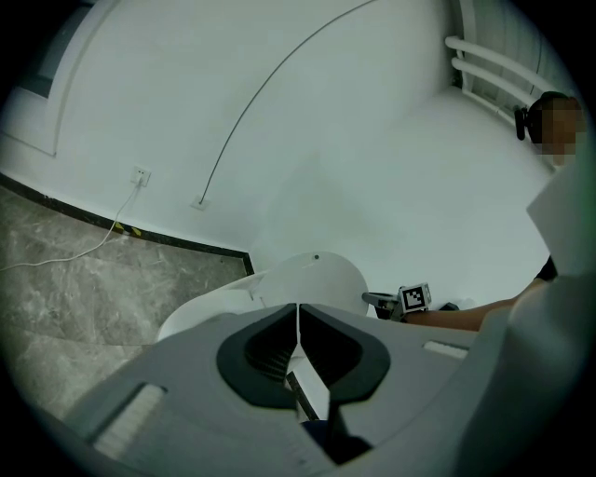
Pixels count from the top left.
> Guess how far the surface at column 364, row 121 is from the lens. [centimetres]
about 71.2 cm
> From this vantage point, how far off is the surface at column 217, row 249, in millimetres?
about 1030 mm
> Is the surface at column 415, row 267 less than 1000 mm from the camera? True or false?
true
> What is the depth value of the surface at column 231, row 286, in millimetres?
about 508 mm
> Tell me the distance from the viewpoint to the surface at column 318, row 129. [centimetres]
about 67.1 cm
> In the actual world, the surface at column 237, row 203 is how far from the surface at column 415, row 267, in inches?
about 42.8 in
